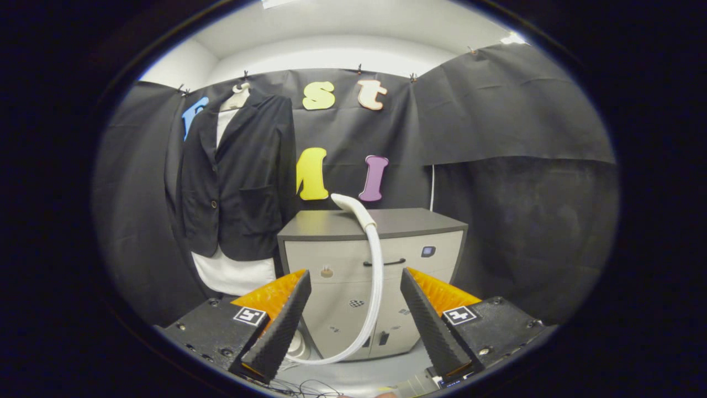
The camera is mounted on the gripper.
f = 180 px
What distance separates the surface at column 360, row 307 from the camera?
Roughly 436 millimetres.
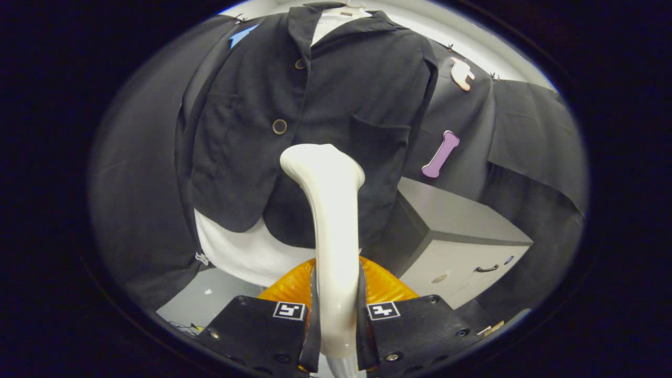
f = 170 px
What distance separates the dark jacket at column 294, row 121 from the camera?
Roughly 192 millimetres.
